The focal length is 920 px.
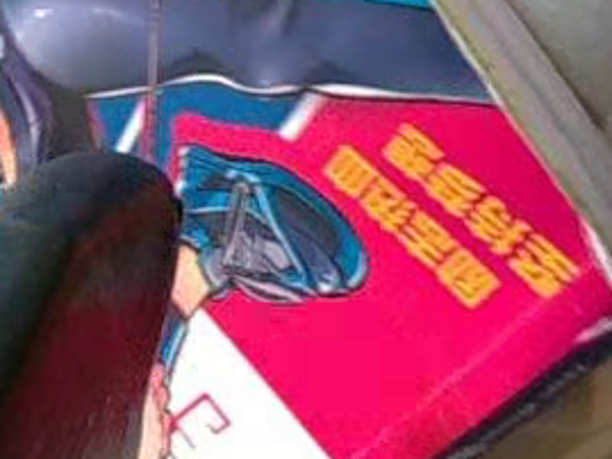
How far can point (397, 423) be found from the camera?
115 millimetres

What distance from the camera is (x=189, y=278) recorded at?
5.62 inches

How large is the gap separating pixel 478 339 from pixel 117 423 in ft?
0.14

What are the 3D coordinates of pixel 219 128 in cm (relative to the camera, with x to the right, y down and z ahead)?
(-1.2, -1.4, 13.6)

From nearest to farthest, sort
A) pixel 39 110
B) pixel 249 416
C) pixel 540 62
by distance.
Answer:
1. pixel 540 62
2. pixel 249 416
3. pixel 39 110

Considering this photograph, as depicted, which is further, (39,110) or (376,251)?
(39,110)

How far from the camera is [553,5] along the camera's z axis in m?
0.10

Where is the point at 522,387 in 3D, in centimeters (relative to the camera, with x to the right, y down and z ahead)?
(2.4, 1.8, 10.2)

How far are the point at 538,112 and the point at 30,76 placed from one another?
0.344 feet

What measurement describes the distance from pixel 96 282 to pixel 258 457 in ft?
0.22

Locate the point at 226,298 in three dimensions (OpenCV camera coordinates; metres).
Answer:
(-0.012, 0.010, 0.137)

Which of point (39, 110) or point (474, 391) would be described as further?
point (39, 110)

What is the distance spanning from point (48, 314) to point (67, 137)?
10.4 cm

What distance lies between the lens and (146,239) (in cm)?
8.9

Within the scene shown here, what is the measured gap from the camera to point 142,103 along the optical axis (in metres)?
0.15

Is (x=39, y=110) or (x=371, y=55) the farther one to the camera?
(x=39, y=110)

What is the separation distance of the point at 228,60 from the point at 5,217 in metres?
0.06

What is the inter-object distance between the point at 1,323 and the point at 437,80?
61 mm

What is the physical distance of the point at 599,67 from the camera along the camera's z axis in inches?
3.97

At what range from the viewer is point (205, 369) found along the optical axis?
0.14 metres

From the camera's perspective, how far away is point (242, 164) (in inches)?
5.22

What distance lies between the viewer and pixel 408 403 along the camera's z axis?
0.372ft

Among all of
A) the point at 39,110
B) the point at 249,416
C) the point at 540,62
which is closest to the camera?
the point at 540,62
